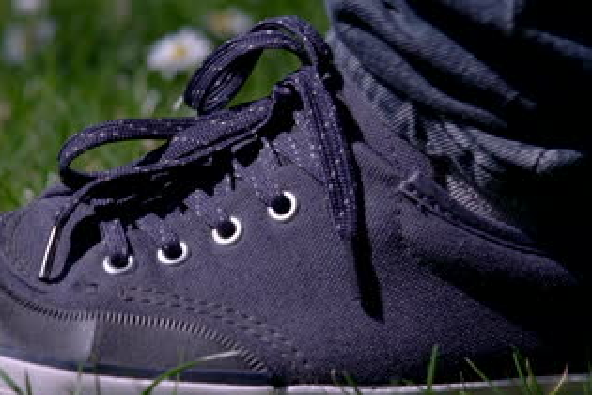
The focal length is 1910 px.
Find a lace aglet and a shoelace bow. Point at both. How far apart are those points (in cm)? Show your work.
Lace aglet: at (49, 252), depth ≈ 50.4 cm
Shoelace bow: at (213, 142), depth ≈ 50.7 cm
Offset in the image plane ≈ 5.2 cm
Depth offset = 50.7 − 50.4 = 0.3 cm
Straight-line distance = √(offset in the image plane² + depth offset²) = √(5.2² + 0.3²) = 5.2 cm
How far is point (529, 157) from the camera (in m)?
0.470
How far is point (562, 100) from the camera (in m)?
0.467
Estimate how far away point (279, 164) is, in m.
0.501
